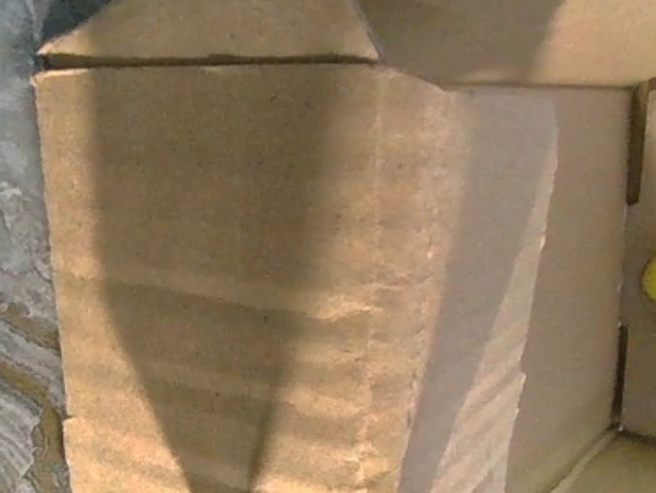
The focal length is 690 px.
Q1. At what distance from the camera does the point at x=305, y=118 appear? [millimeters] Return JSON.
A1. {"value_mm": 76}

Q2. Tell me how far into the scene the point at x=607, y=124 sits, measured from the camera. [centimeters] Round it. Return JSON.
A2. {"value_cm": 28}

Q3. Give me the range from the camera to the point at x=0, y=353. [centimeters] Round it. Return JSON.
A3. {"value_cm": 9}

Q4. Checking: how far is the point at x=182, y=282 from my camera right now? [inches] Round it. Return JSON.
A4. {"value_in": 3}

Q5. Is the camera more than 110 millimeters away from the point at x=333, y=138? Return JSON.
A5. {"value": false}

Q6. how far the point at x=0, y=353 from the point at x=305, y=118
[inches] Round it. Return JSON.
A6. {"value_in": 2}

